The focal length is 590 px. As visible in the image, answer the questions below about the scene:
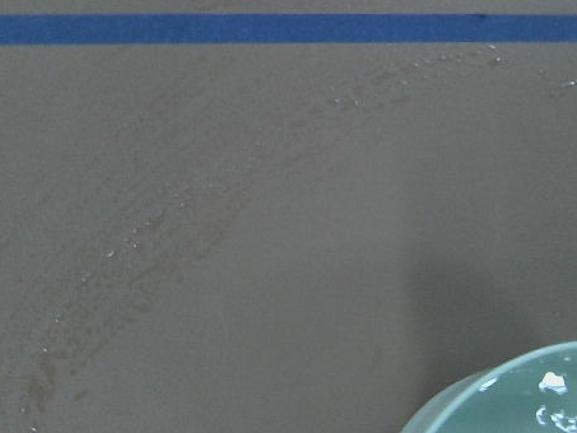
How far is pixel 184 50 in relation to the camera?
207 mm

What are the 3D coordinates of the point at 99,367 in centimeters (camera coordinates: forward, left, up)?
(19.5, 6.1, -4.9)

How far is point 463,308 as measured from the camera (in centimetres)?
20.1

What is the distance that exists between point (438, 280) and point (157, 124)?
0.359 ft

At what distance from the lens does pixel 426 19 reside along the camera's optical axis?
0.211 meters

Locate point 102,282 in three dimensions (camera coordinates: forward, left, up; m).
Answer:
(0.198, 0.061, -0.022)

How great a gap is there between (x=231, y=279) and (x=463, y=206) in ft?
0.276

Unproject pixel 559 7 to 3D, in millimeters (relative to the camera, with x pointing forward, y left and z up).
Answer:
(214, -99, 77)

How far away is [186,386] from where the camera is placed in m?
0.195

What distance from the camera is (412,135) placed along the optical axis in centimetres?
20.7

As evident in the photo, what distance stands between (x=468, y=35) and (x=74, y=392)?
0.182 m

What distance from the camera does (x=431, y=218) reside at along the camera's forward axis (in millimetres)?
204

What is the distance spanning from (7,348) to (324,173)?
118 mm

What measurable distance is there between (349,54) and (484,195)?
0.068m

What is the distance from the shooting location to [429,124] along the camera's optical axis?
0.207 m

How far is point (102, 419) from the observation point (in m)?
0.194

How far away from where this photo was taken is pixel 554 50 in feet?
0.695

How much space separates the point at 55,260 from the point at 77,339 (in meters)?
0.027
